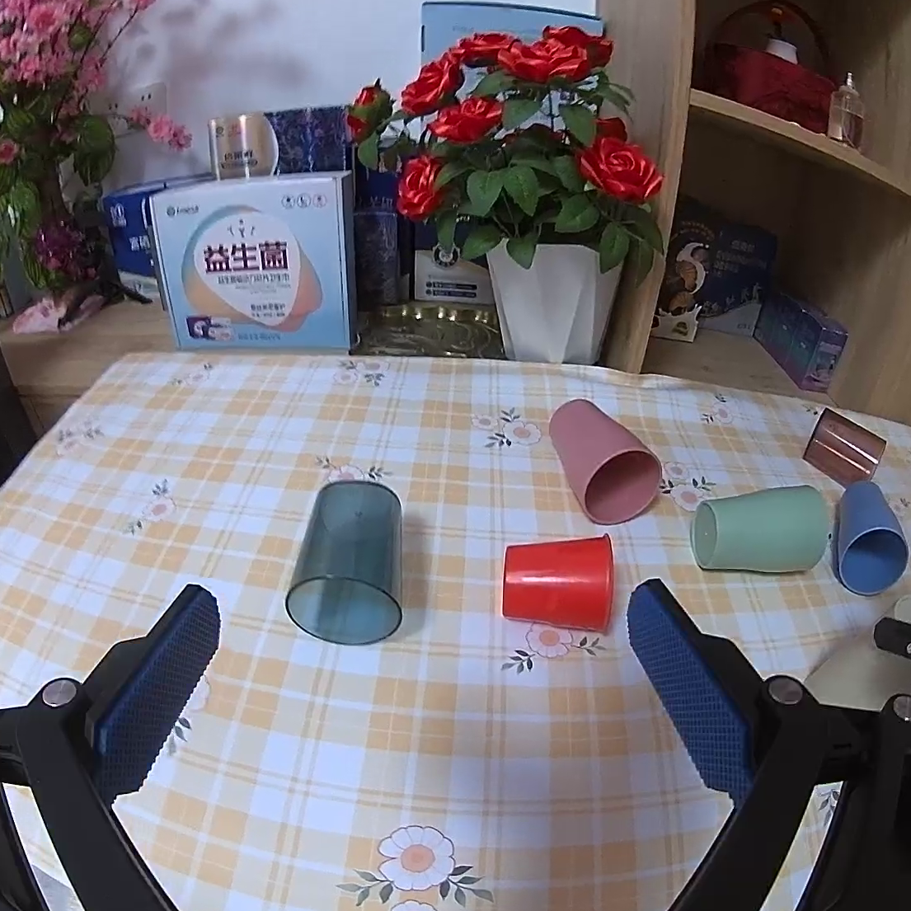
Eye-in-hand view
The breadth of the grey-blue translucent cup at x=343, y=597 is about 6.2 centimetres.
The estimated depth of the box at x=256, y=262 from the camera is 61.2 centimetres.
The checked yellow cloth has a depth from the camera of 22.9 centimetres.
